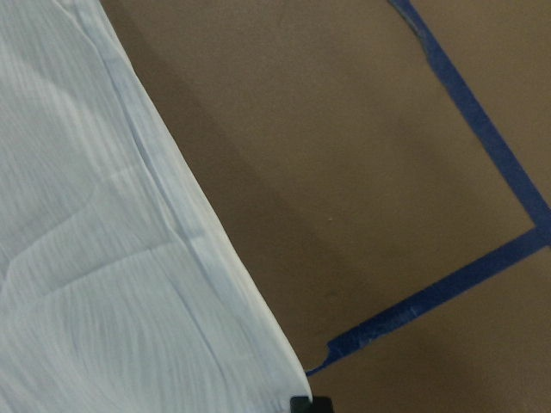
I'm trying to tell which is farther from the camera, point (355, 41) or point (238, 274). -> point (355, 41)
Let me know the depth of point (287, 126). Give it in centimetres. Number only. -> 21.0
Is point (385, 199) in excess of 10 cm from the lens? True or false? -> True.
depth from camera for point (160, 178)
Give it in centimetres. Number only. -> 19.6
is point (389, 362) closer than 8.7 cm to the camera
True or false? -> False.
So how far away from us is point (522, 118) in this picture? Give it in centimetres. Number only. -> 19.6
